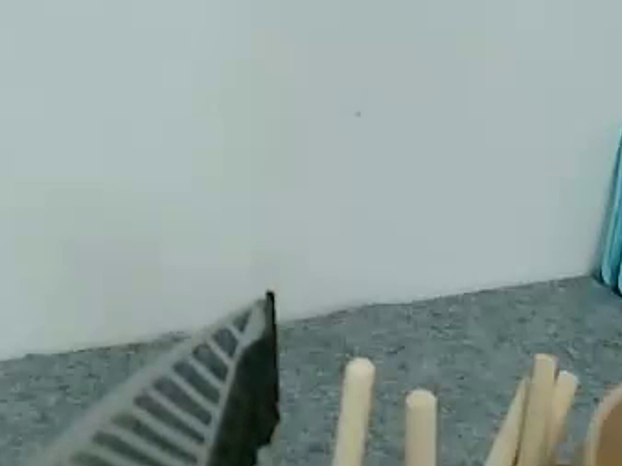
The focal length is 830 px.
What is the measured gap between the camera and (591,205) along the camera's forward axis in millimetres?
556

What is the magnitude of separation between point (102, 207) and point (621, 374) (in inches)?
11.90

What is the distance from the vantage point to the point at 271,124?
0.43 m

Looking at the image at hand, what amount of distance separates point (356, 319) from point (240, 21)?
7.53 inches

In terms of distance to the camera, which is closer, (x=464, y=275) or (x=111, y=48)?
(x=111, y=48)

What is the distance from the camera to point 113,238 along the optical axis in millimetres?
424

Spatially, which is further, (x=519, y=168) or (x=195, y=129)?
(x=519, y=168)

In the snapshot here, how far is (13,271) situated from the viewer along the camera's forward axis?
0.41 metres

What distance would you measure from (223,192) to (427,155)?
0.404ft

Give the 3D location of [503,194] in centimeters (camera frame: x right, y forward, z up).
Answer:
(12.1, 51.8, 2.4)

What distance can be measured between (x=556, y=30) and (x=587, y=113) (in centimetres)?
6.8

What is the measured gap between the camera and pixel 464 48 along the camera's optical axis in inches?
17.71

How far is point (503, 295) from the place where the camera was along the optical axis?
531 mm

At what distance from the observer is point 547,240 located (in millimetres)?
555

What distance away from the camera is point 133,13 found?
0.37 metres

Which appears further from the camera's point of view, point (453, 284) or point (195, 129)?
point (453, 284)

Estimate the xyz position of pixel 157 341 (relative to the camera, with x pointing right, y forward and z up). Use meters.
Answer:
(-0.083, 0.466, -0.059)

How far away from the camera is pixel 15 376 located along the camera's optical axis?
0.41 m

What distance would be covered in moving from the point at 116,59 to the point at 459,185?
0.22 m

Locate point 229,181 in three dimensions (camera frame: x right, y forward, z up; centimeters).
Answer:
(-4.2, 43.5, 2.7)

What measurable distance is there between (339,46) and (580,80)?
166 millimetres

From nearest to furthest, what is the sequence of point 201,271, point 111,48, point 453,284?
point 111,48, point 201,271, point 453,284

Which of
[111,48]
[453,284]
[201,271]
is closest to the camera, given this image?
[111,48]
